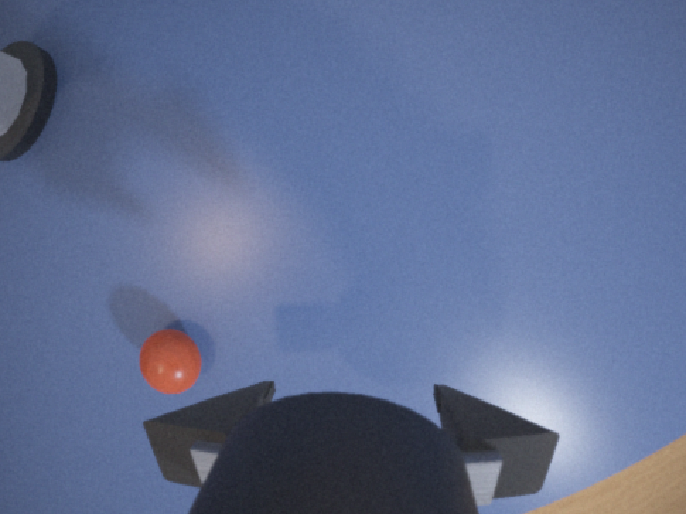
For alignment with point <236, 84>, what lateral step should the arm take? Left by 76 millimeters.
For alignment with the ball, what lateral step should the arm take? Left by 107 millimeters.
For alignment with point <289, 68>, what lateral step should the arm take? Left by 44 millimeters.
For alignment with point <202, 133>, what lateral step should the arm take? Left by 97 millimeters.
